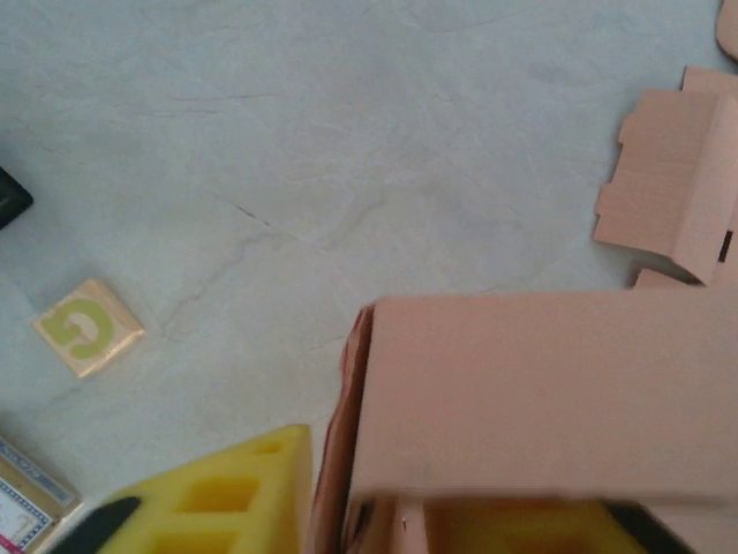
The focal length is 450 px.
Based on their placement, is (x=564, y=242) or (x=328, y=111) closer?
(x=328, y=111)

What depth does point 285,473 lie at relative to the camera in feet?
0.23

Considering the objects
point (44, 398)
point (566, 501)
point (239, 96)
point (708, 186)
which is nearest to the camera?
point (566, 501)

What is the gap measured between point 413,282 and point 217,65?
14.5 cm

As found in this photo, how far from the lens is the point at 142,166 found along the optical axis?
0.691ft

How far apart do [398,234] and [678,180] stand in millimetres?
157

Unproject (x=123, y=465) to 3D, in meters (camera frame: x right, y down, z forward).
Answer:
(-0.105, 0.082, 0.197)

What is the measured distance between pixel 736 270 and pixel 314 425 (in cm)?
25.3

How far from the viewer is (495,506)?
0.06 metres

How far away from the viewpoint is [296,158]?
0.741 ft

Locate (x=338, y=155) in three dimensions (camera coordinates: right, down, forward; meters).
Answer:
(-0.012, -0.063, 0.230)

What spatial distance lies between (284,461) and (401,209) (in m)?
0.18

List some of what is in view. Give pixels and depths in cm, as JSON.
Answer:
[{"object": "letter tile", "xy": [87, 327], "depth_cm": 18.7}]

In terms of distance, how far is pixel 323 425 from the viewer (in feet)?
0.71

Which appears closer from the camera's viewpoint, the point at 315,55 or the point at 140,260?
the point at 140,260

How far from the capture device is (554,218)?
25.2 centimetres

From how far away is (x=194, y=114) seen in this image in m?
0.22

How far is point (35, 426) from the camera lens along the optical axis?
19.2cm
